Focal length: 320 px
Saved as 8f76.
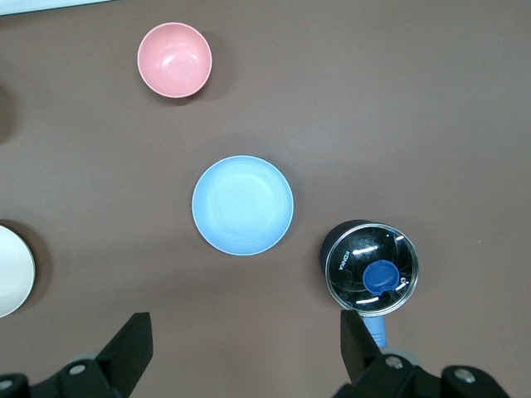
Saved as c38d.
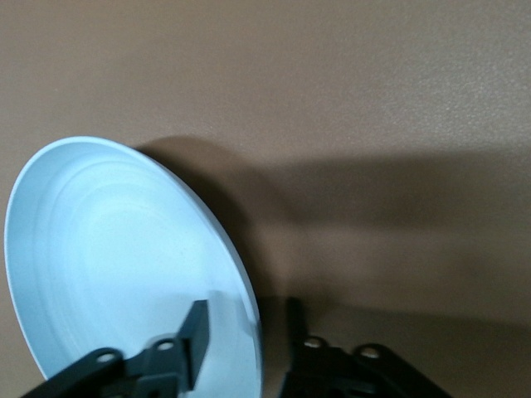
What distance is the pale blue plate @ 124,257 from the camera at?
Roughly 0.204 m
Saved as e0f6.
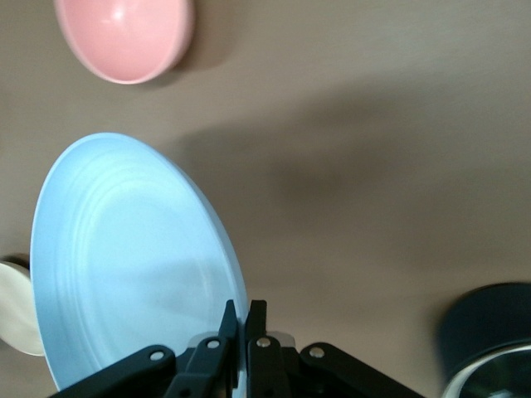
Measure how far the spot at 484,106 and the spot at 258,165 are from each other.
Roughly 0.221 m
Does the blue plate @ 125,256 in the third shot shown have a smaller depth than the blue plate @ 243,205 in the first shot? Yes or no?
Yes
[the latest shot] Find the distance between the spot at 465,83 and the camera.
Roughly 0.274 m
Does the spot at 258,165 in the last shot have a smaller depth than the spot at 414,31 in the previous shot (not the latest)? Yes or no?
No
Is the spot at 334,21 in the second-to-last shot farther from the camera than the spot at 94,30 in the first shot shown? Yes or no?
No
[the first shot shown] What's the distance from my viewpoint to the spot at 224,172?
Roughly 0.644 m
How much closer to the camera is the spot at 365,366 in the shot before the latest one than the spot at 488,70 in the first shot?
0.542 m
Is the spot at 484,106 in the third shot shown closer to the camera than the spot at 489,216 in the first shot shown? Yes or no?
Yes
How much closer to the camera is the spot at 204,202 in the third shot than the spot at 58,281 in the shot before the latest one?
0.061 m
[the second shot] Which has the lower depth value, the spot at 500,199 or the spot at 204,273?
The spot at 500,199
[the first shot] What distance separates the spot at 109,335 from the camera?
Roughly 0.676 m
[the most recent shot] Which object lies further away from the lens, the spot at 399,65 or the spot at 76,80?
The spot at 76,80
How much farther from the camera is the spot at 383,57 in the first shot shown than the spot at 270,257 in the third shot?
0.243 m
